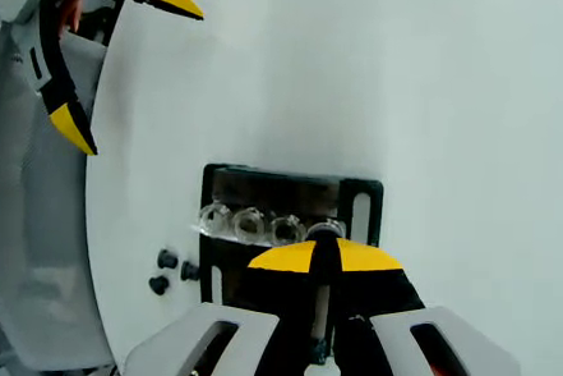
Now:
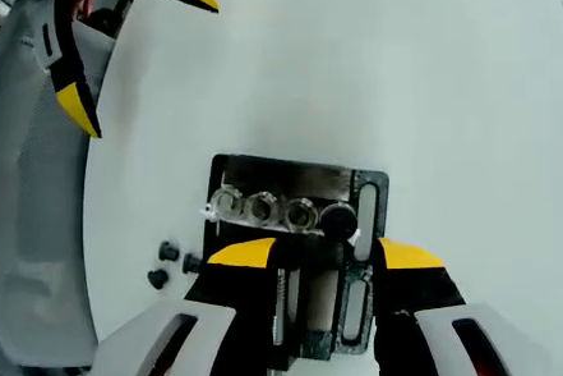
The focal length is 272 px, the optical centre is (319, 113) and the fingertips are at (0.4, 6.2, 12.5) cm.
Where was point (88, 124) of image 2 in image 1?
[83, 143]
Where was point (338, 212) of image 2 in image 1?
[323, 233]
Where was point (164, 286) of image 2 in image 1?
[166, 292]
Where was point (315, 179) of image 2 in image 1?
[303, 195]
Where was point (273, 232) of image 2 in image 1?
[263, 247]
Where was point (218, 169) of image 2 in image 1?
[209, 182]
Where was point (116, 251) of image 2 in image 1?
[119, 259]
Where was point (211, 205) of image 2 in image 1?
[201, 220]
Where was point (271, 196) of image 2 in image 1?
[257, 212]
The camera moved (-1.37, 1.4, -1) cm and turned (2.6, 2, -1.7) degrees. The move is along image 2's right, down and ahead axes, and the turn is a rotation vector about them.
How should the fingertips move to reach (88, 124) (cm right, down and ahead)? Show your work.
Match in image 1: (83, 143)
Lens distortion: too large to triangulate
Depth ≈ 15.1 cm
Right of the camera ≈ -17.5 cm
Down from the camera ≈ 0.9 cm
Offset = (right, down, depth) - fingertips = (-17.5, 0.9, 15.1) - (0.4, 6.2, 12.5) = (-17.9, -5.3, 2.6) cm
Between the fingers? no
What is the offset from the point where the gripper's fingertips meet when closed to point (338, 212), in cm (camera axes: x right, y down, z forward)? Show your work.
Match in image 1: (323, 233)
Lens distortion: small
Corrected for the turn = (323, 233) rotated by (-2.6, -2, 1.7) degrees = (310, 248)
Parallax in y = 248 - 212 = 36 px
Pixels from centre = 248 - 113 = 135 px
Depth = (focal length · move down - pixels from centre · move ahead) / parallax = (272 · 1.4 - 135 · (-1)) / 36 = (380.8 - (-135)) / 36 = 515.8 / 36 = 14.3 cm
Right of the camera ≈ 1.0 cm
Down from the camera ≈ 5.5 cm
Offset = (right, down, depth) - fingertips = (1.0, 5.5, 14.3) - (0.4, 6.2, 12.5) = (0.6, -0.7, 1.8) cm
Between the fingers? no
